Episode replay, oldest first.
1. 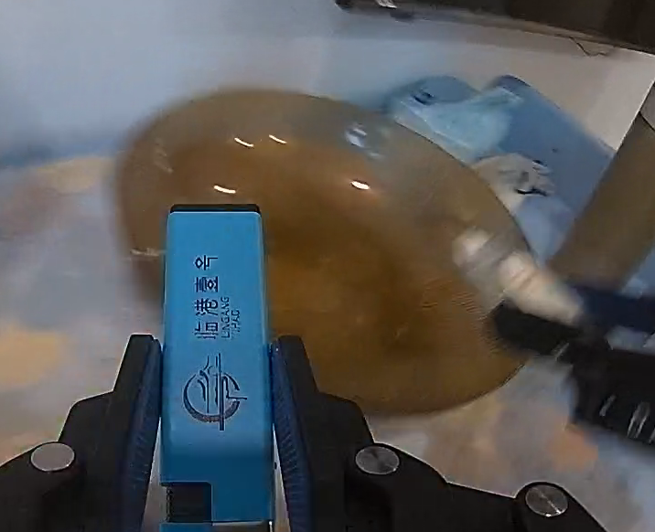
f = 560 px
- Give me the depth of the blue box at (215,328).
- approximately 12.1 centimetres
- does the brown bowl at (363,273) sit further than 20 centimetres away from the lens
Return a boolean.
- true
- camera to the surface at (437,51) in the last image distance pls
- approximately 57.8 centimetres
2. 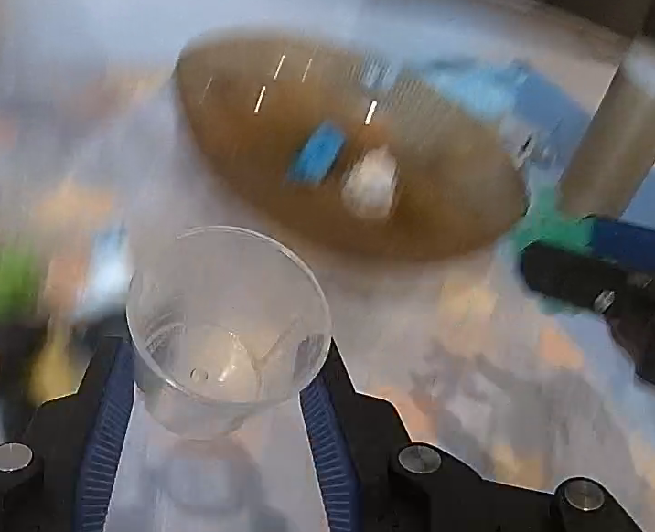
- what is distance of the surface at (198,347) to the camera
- approximately 13.4 centimetres
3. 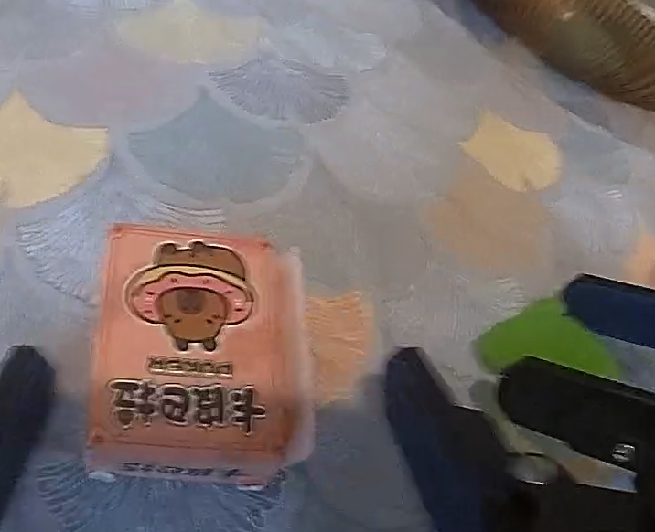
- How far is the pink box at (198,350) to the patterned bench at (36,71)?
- approximately 11.8 centimetres
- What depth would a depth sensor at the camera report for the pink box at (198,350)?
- approximately 11.1 centimetres
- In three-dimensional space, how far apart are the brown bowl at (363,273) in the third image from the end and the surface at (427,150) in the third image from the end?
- approximately 11.0 centimetres
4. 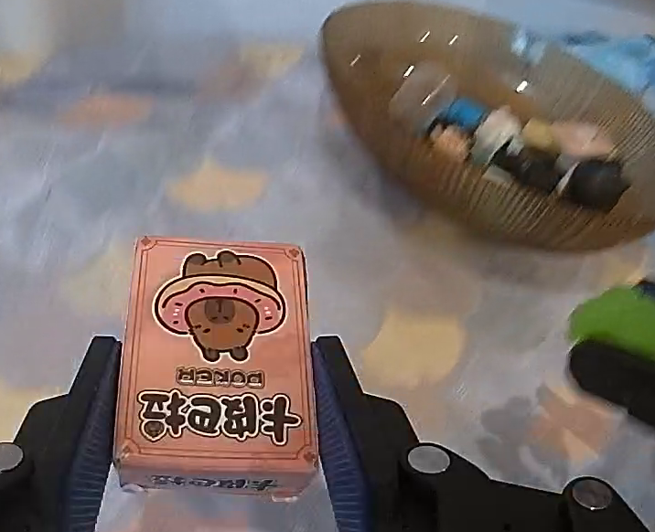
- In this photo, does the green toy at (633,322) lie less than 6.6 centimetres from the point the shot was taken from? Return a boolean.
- false
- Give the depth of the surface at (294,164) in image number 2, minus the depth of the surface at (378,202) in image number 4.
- 8.3 centimetres
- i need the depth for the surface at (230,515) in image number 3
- approximately 11.3 centimetres
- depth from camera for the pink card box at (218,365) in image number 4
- approximately 11.0 centimetres
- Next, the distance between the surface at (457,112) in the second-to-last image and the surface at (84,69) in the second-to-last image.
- approximately 15.1 centimetres
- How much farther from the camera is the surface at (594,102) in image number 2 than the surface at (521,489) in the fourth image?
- 88.3 centimetres
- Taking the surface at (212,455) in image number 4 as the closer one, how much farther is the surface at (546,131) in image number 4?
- approximately 31.3 centimetres
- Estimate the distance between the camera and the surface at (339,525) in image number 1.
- approximately 7.4 centimetres
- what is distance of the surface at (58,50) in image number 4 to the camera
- approximately 30.8 centimetres
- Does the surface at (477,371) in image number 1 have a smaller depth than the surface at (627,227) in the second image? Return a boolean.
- false
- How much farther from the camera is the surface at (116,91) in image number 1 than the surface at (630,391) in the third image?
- 26.7 centimetres
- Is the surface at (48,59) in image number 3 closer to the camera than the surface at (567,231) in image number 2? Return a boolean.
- true
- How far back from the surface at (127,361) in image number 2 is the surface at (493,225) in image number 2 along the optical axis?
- approximately 26.7 centimetres
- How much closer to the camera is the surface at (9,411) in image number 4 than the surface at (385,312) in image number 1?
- 17.1 centimetres
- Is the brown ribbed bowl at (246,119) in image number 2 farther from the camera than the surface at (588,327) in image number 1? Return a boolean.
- true
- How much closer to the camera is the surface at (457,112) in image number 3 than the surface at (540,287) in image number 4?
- 8.1 centimetres
